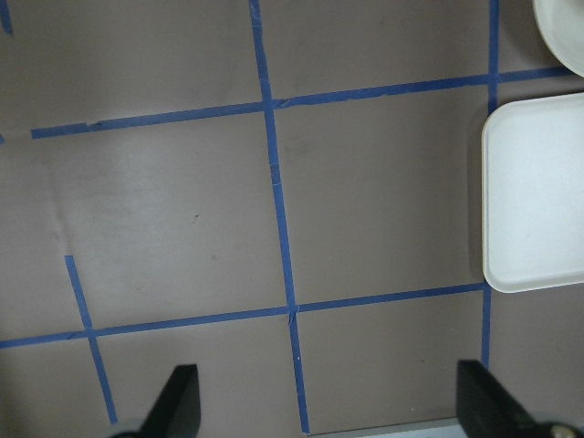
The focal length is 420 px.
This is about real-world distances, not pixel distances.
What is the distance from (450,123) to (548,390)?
1.263 feet

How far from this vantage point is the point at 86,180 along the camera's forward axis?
1.506 feet

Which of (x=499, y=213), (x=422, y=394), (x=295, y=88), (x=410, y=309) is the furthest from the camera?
(x=422, y=394)

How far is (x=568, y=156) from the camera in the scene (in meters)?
0.47

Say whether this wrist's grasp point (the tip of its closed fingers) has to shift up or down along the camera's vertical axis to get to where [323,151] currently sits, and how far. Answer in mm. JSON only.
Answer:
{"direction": "up", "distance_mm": 131}

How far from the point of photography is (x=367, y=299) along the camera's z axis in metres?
0.51

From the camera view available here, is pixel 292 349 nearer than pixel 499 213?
No

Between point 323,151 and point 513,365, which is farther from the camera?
point 513,365

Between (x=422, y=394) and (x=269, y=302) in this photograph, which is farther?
(x=422, y=394)

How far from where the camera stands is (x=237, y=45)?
0.42m

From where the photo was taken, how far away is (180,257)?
488 millimetres

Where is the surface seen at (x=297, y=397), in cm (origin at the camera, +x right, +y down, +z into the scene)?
(0.4, 23.1, 54.9)

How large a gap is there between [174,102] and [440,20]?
28.1 cm

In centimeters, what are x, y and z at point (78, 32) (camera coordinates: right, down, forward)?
(-21.3, -18.4, 41.6)

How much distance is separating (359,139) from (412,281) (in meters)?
0.18

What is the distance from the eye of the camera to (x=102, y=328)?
0.51 m

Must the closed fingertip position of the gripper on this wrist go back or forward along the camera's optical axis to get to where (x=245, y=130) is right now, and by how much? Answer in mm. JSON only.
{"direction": "forward", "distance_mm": 289}

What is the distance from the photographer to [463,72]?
0.44 m

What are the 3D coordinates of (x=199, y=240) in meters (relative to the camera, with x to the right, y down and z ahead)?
(-0.108, 0.024, 0.483)

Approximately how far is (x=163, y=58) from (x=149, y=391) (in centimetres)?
40.0

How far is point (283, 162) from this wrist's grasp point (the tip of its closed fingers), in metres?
0.32

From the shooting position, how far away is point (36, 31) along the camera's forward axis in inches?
16.34

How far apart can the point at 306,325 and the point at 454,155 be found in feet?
0.86

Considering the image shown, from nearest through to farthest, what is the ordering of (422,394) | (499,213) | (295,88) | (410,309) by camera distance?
(295,88) < (499,213) < (410,309) < (422,394)

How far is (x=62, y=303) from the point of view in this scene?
1.642 ft

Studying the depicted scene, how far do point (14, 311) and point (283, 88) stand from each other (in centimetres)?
40.9

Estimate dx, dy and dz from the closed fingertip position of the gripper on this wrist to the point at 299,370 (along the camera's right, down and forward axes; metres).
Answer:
(-0.004, 0.133, 0.377)
